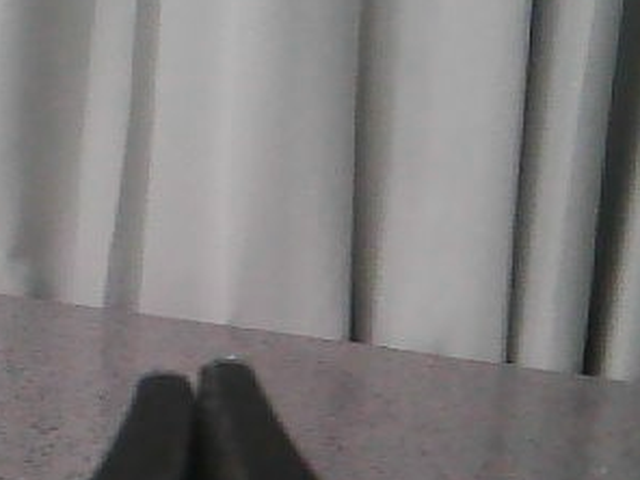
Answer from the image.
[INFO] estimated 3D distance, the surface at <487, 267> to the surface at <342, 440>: 20.9 centimeters
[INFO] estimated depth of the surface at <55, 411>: 60.3 centimeters
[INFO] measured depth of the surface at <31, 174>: 77.7 centimeters
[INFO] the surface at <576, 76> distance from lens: 73.8 centimeters
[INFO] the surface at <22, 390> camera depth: 62.3 centimeters
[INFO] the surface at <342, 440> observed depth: 61.8 centimeters
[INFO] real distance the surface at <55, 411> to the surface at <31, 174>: 23.7 centimeters
